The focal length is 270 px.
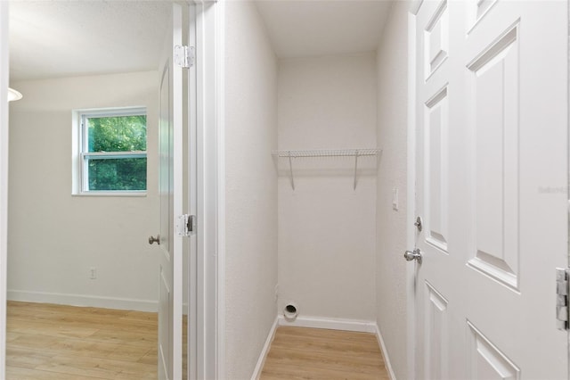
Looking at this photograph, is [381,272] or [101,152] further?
[101,152]

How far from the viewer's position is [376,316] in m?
2.40

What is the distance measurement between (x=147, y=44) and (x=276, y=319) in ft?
8.74

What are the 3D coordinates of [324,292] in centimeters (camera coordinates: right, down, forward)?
(36, 93, 250)

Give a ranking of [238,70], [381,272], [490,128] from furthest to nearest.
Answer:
[381,272] > [238,70] > [490,128]

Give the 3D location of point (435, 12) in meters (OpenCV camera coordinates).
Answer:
(0.58, -0.68, 1.06)

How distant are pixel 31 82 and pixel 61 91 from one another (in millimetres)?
337

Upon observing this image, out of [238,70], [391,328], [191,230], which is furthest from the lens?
[391,328]

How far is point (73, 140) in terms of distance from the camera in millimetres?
2971

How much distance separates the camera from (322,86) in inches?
98.5

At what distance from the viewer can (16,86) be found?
304 centimetres

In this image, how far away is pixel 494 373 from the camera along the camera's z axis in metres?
0.69

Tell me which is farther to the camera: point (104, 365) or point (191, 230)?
point (104, 365)

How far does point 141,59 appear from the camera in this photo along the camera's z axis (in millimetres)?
2631

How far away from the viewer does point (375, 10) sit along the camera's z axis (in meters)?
1.86

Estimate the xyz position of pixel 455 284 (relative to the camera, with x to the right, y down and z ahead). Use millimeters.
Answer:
(547, 301, 881)

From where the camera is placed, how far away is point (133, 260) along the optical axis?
9.62 ft

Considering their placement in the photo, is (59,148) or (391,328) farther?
(59,148)

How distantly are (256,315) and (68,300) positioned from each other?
2490 millimetres

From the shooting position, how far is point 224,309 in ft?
4.13

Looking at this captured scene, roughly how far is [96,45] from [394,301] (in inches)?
121

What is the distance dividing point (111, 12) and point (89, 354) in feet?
8.42

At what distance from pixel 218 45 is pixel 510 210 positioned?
3.94ft
